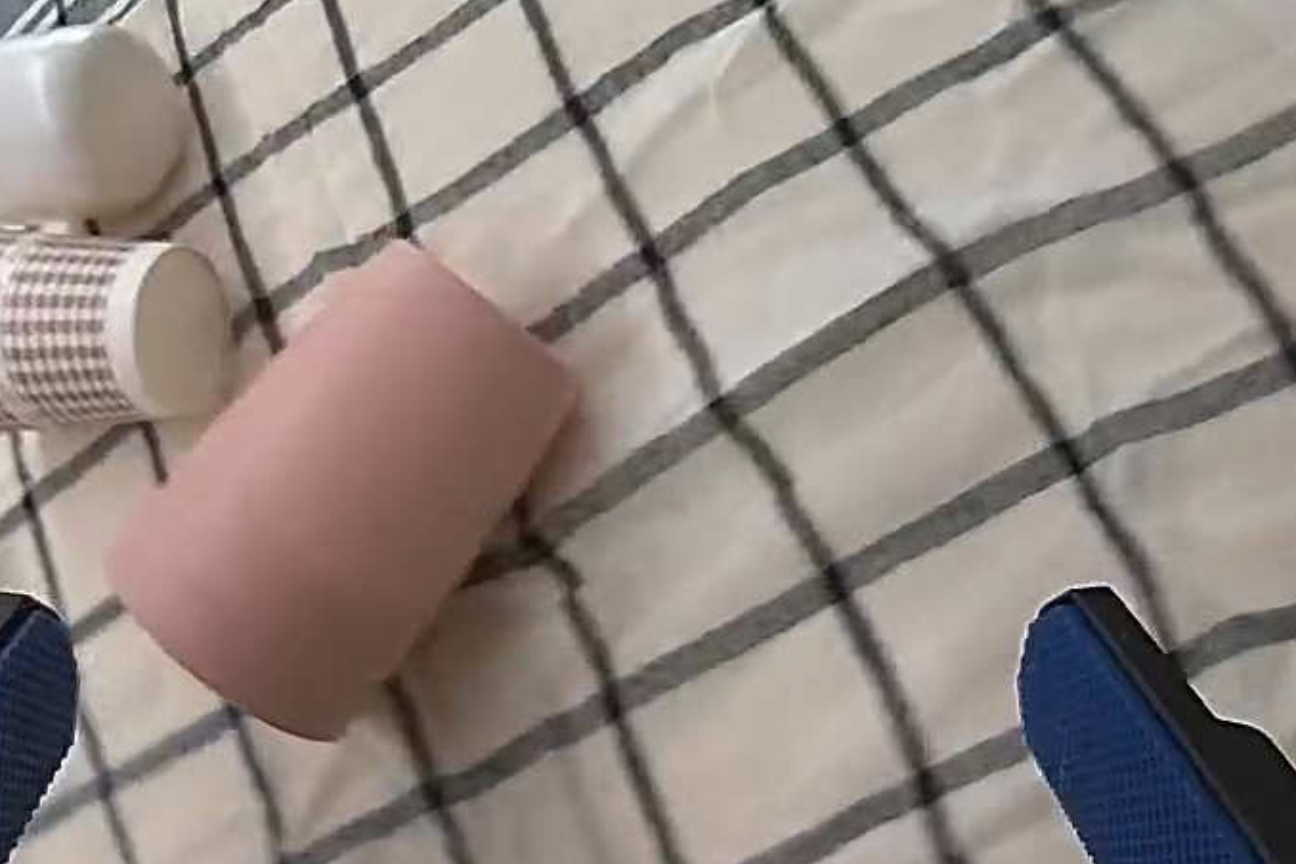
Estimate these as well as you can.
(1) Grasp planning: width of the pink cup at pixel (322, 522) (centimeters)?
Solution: 6.5 cm wide.
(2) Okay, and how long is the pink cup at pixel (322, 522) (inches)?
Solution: About 4.1 in, I think.
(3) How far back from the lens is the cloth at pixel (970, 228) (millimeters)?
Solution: I'd say 258 mm.
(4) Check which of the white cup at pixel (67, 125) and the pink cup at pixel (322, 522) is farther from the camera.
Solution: It would be the white cup.
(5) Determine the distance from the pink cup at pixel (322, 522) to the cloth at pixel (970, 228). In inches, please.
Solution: approx 6.2 in
